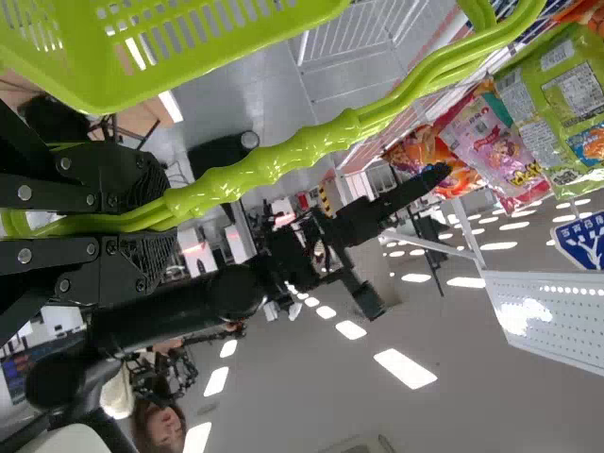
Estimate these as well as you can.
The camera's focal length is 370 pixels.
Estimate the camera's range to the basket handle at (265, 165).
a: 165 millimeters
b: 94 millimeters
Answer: a
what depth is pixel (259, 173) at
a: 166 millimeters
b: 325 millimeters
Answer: a
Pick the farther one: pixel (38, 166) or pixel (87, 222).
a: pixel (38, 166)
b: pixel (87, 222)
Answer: b
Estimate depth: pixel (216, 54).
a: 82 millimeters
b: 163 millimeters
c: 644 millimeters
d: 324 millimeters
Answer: d
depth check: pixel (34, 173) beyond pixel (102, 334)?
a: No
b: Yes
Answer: a
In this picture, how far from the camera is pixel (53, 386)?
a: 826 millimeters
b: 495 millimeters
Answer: b
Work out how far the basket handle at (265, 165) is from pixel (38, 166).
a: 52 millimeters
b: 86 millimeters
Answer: b
